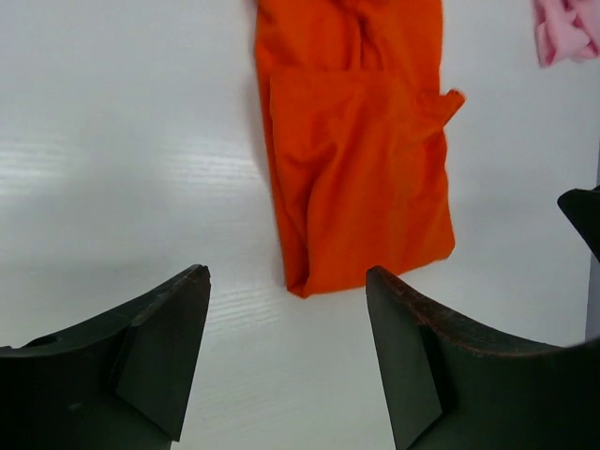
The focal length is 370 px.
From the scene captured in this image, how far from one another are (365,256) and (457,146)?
17.8 centimetres

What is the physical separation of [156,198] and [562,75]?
547 millimetres

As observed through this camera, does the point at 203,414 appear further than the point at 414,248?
No

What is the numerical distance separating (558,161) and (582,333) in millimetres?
302

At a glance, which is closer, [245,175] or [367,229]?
[245,175]

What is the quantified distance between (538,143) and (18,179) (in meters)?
0.543

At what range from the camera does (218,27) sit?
0.242 m

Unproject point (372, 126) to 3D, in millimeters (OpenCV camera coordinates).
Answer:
(54, -81, 285)

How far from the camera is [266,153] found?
0.882 ft

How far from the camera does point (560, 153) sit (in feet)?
1.655

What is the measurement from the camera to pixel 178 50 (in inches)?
9.06

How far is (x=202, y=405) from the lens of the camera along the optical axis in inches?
10.24

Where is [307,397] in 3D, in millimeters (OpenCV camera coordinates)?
(4, 142, 309)

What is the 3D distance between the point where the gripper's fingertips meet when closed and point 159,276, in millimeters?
123

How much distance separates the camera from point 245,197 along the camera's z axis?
26.3 cm

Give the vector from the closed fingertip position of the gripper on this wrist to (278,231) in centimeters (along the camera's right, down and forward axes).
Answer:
(-1.2, -1.6, 12.9)

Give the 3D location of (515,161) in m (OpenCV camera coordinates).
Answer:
(0.260, -0.084, 0.446)

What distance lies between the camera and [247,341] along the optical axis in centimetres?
27.5

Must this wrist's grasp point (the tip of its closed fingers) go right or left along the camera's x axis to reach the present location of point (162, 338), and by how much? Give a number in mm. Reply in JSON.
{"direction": "left", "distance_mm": 32}

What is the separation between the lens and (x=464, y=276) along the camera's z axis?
41.1 cm

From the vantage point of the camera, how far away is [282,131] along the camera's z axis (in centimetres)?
25.7

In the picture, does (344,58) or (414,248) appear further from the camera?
(414,248)

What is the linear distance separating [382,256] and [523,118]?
0.292 meters

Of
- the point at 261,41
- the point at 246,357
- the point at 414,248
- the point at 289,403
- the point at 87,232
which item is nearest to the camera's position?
the point at 87,232

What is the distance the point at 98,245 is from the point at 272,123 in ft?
0.444

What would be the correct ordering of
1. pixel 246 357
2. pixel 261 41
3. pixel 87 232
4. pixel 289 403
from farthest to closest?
pixel 289 403
pixel 246 357
pixel 261 41
pixel 87 232

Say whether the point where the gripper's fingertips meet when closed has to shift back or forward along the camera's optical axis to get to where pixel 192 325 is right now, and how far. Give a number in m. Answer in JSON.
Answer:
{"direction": "back", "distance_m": 0.026}
